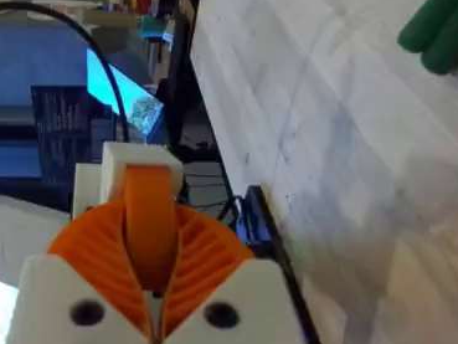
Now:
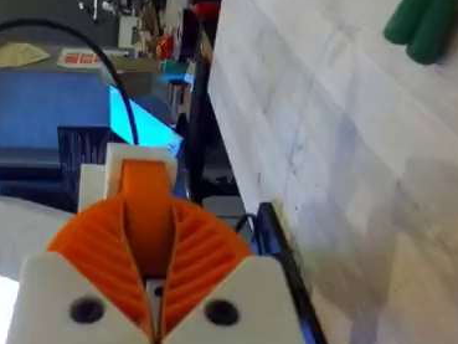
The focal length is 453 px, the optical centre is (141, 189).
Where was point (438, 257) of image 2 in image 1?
[441, 272]
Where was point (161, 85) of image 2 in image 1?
[137, 40]
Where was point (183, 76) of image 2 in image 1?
[161, 34]
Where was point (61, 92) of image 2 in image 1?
[32, 47]
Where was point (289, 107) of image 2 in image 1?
[282, 89]
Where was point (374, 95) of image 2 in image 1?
[378, 94]
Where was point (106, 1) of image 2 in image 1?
out of view
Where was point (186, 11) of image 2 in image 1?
out of view
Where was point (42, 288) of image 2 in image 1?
on the gripper
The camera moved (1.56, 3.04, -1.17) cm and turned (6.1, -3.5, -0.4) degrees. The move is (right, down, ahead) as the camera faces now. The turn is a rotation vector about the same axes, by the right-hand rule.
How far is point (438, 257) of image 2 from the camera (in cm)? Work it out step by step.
Match in image 1: (441, 272)
Lens distortion: small
Corrected for the turn = (441, 272) rotated by (-6.1, 3.5, 0.4) degrees = (491, 330)
Disparity in y = 330 - 257 = 73 px
Pixels from centre = 330 - 189 = 141 px
Depth = (focal length × move down - pixels from centre × move ahead) / disparity = (453 × 3.04 - 141 × (-1.17)) / 73 = (1377.12 - (-164.97)) / 73 = 1542.09 / 73 = 21.1 cm
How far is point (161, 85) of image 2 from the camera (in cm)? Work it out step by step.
Match in image 1: (137, 40)
Lens distortion: small
Corrected for the turn = (137, 40) rotated by (-6.1, 3.5, 0.4) degrees = (165, 92)
Disparity in y = 92 - 85 = 7 px, too small to triangulate
Estimated depth ≈ 149.2 cm
